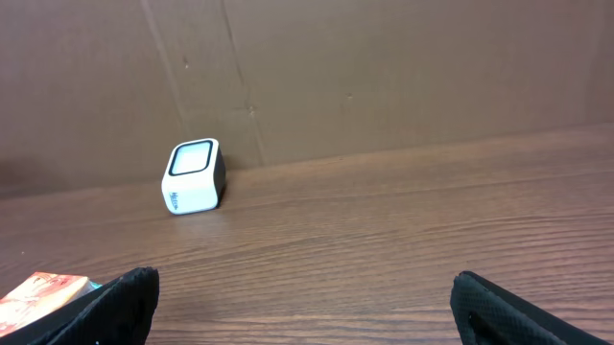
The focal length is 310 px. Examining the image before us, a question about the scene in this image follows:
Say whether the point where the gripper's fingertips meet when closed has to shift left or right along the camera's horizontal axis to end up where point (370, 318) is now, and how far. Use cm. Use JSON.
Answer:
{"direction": "right", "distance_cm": 6.2}

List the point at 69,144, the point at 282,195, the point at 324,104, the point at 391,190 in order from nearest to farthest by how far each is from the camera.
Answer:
the point at 391,190
the point at 282,195
the point at 324,104
the point at 69,144

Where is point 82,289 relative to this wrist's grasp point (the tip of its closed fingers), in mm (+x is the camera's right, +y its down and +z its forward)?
(-185, 64, 161)

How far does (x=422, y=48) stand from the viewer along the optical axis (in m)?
0.526

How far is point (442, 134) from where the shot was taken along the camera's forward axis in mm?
587

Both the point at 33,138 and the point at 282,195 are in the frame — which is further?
the point at 33,138

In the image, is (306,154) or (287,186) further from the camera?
(306,154)

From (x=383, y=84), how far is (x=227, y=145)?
0.328m

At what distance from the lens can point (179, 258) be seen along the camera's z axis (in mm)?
421

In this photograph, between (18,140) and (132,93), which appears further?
(18,140)

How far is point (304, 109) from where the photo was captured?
59.4 centimetres

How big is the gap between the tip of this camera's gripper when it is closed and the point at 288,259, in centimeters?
29.5

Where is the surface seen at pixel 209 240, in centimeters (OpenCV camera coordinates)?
(-13.7, 9.9, 44.9)

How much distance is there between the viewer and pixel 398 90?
561mm

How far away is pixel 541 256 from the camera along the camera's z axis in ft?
1.033

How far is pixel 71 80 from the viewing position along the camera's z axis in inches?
24.42

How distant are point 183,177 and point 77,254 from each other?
195 mm

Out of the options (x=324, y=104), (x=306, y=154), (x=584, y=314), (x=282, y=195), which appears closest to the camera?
(x=584, y=314)

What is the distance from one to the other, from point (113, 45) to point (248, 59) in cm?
26.0

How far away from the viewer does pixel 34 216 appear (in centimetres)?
63.7

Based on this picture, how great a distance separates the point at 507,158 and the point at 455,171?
0.296 feet

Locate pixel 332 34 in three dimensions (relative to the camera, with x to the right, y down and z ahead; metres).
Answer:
(0.048, -0.235, 0.532)

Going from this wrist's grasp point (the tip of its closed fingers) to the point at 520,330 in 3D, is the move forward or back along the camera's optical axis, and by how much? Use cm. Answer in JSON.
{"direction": "back", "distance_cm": 3.0}

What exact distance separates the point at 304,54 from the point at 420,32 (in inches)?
7.80

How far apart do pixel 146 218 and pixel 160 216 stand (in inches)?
1.05

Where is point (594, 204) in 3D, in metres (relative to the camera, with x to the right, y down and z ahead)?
(0.347, 0.040, 0.369)

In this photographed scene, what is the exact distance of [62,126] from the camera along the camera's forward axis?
2.197ft
